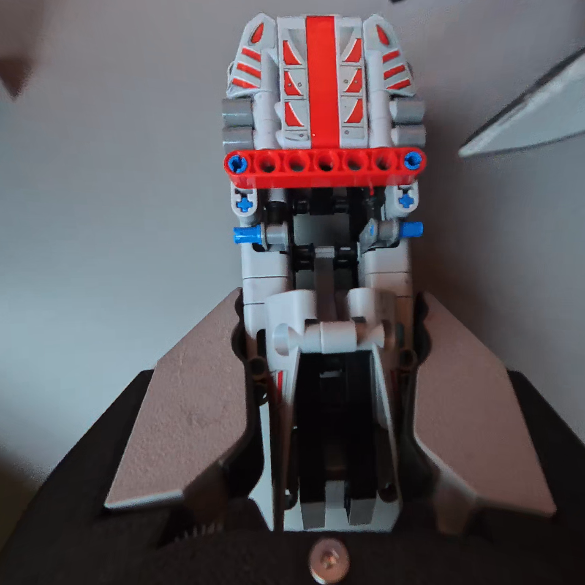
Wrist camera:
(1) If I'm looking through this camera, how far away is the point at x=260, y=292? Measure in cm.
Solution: ~10.8 centimetres
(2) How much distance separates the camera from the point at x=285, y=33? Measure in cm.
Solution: ~10.9 centimetres
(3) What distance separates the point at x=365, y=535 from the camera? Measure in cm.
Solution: ~4.8 centimetres
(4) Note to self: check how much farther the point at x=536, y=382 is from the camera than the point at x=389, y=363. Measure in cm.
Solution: ~6.0 centimetres
